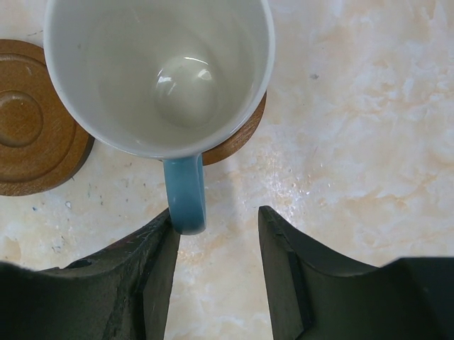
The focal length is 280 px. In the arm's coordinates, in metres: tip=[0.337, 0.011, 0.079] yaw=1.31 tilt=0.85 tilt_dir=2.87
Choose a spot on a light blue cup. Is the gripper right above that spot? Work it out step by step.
Light blue cup: pixel (161, 77)
Where the gripper would land: (219, 196)
Error right in the image ≈ -0.041 m
Error up in the image ≈ 0.082 m
Image right, in the arm's axes = (cos(yaw), sin(yaw)) = (cos(1.31), sin(1.31)) = (0.258, 0.966)
Image up, in the arm's axes = (-sin(yaw), cos(yaw)) = (-0.966, 0.258)
Move = error right * image right + error up * image up = -0.041 * (0.258, 0.966) + 0.082 * (-0.966, 0.258) = (-0.090, -0.018) m
New position = tip + move = (0.337, 0.011) + (-0.090, -0.018) = (0.247, -0.007) m
Distance to move = sqrt((-0.090)^2 + (-0.018)^2) = 0.092 m
Lined up (within 0.02 m)? 0.092 >= 0.02, so no
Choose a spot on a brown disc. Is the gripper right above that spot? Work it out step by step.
Brown disc: pixel (45, 146)
Where the gripper would land: (219, 196)
Error right in the image ≈ -0.126 m
Error up in the image ≈ 0.036 m
Image right, in the arm's axes = (cos(yaw), sin(yaw)) = (cos(1.31), sin(1.31)) = (0.258, 0.966)
Image up, in the arm's axes = (-sin(yaw), cos(yaw)) = (-0.966, 0.258)
Move = error right * image right + error up * image up = -0.126 * (0.258, 0.966) + 0.036 * (-0.966, 0.258) = (-0.067, -0.112) m
New position = tip + move = (0.337, 0.011) + (-0.067, -0.112) = (0.270, -0.101) m
Distance to move = sqrt((-0.067)^2 + (-0.112)^2) = 0.131 m
Lined up (within 0.02 m)? 0.131 >= 0.02, so no
